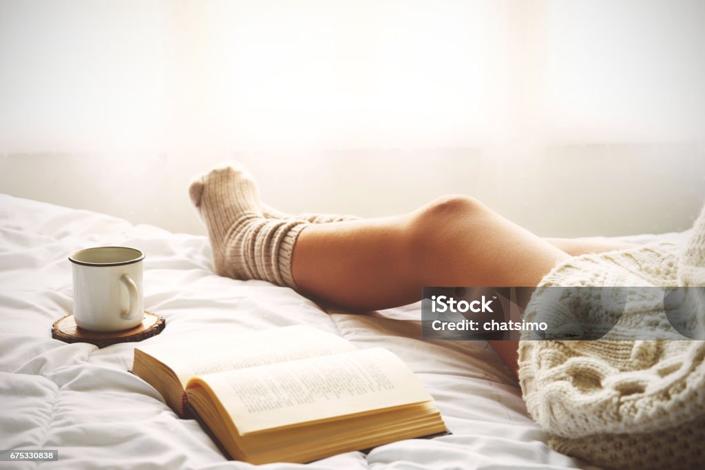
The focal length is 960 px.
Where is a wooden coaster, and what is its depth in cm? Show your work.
Position in the image: (107, 337)
Edges: (51, 334), (163, 329)
Span in pixels = √((163 - 51)² + (334 - 329)²) = 112 px
Actual span ≈ 11.7 cm
Distance = focal length · actual span / span in pixels = 960 · 11.7 / 112 = 100.3 cm
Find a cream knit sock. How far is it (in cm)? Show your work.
Position in the image: (244, 227)
Edges: (206, 172), (295, 288)
Span in pixels = √((295 - 206)² + (288 - 172)²) = 146 px
Actual span ≈ 20.5 cm
Distance = focal length · actual span / span in pixels = 960 · 20.5 / 146 = 134.8 cm
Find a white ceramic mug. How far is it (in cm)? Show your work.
Position in the image: (108, 288)
Edges: (107, 246), (109, 330)
Span in pixels = √((109 - 107)² + (330 - 246)²) = 84 px
Actual span ≈ 8.7 cm
Distance = focal length · actual span / span in pixels = 960 · 8.7 / 84 = 99.4 cm
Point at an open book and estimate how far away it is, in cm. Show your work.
Position in the image: (291, 393)
Edges: (133, 371), (439, 413)
Span in pixels = √((439 - 133)² + (413 - 371)²) = 309 px
Actual span ≈ 27.0 cm
Distance = focal length · actual span / span in pixels = 960 · 27.0 / 309 = 83.9 cm
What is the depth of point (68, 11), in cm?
176.1
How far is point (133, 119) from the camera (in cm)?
183.9
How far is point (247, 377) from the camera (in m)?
0.827
